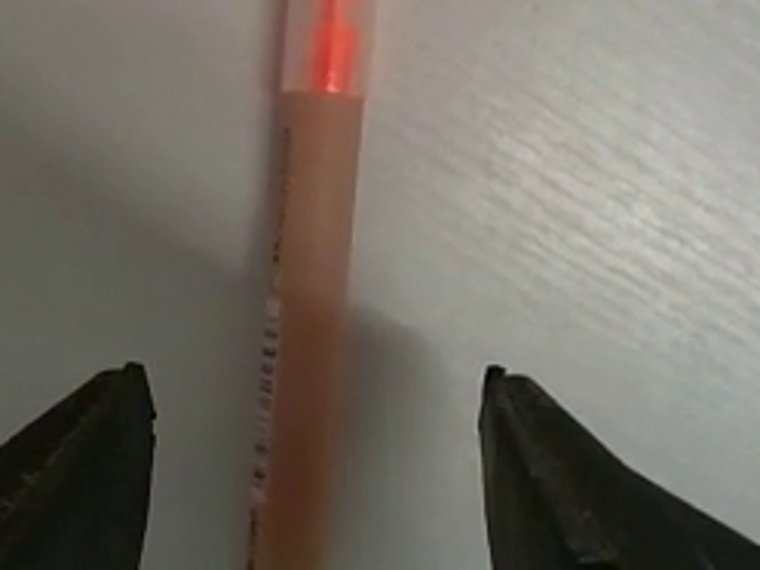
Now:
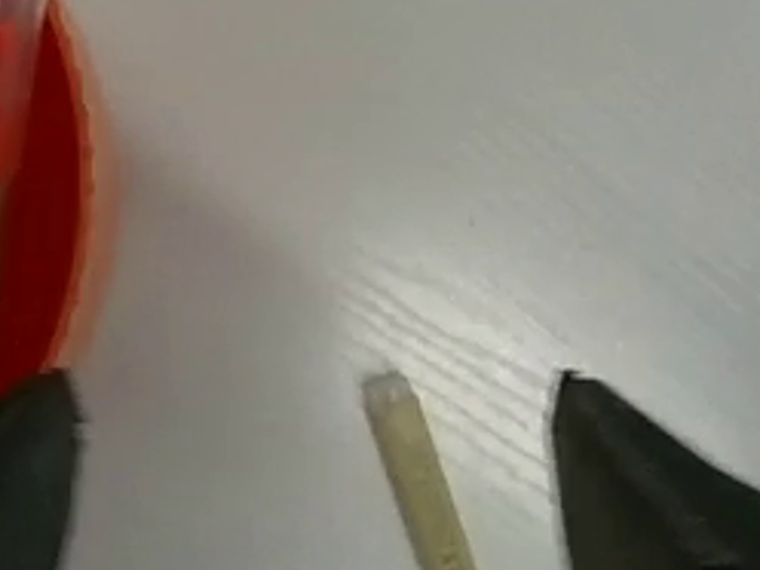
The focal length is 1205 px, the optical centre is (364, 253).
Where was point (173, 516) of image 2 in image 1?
out of view
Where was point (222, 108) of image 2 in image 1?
out of view
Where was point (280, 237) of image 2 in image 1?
out of view
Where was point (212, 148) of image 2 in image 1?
out of view
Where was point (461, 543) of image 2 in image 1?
out of view
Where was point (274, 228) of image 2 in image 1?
out of view
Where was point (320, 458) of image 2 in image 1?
out of view
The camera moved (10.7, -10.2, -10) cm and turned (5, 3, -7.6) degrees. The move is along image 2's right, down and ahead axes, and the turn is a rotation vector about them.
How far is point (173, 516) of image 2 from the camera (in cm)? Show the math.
Same point in image 1: out of view, so can't triangulate
Depth by eye ~ 28.2 cm
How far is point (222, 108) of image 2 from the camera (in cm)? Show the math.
Same point in image 1: out of view, so can't triangulate
Depth by eye ~ 28.4 cm
